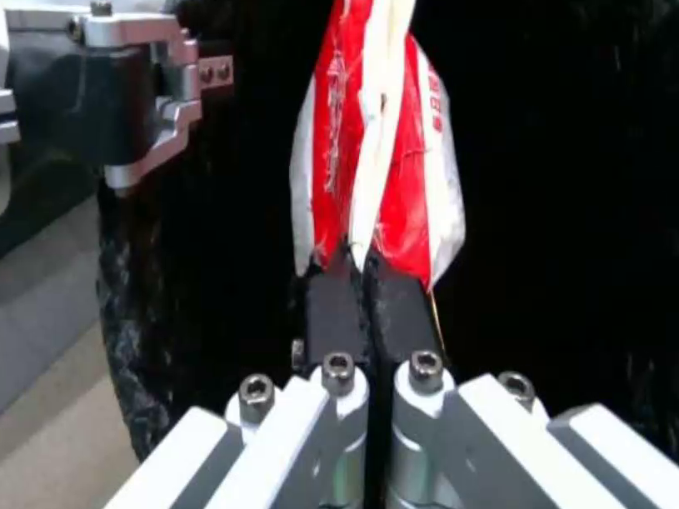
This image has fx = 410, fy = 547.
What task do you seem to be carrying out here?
Throwing away an empty wrapper
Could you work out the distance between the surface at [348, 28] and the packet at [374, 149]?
3.8 cm
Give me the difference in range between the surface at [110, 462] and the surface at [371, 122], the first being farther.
39.0 cm
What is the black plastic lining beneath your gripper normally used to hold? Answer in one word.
Trash
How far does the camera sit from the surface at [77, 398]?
58.2 cm
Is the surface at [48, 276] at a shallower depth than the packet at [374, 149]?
no
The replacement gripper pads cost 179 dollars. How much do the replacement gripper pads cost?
The replacement gripper pads cost 179 dollars.
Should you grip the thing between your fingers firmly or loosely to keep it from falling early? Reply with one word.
Firmly
